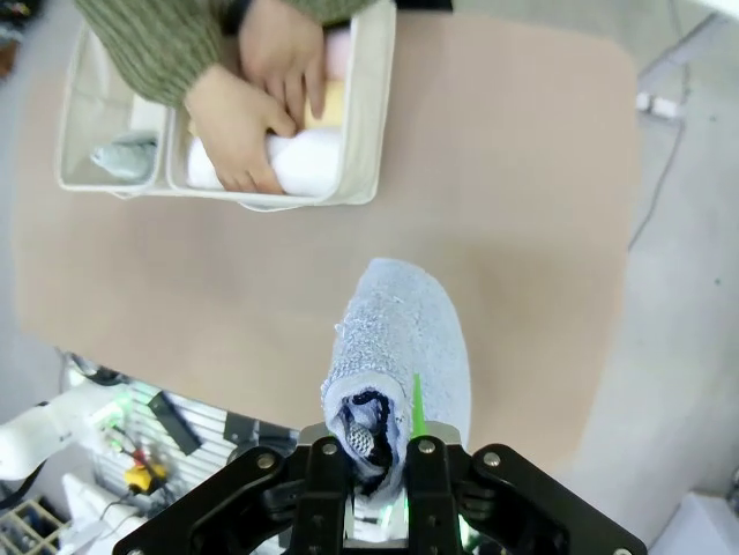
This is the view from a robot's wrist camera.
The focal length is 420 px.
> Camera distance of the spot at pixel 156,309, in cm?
61.8cm, roughly.
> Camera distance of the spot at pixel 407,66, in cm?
47.9cm, roughly.
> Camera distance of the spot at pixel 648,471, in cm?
132.4cm, roughly.
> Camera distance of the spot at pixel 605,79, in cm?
42.7cm, roughly.
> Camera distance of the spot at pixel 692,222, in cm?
116.8cm, roughly.
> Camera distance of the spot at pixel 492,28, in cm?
44.8cm, roughly.
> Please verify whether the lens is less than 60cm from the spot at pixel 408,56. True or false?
true
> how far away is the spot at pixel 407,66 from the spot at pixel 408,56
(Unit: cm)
1.5cm or so.
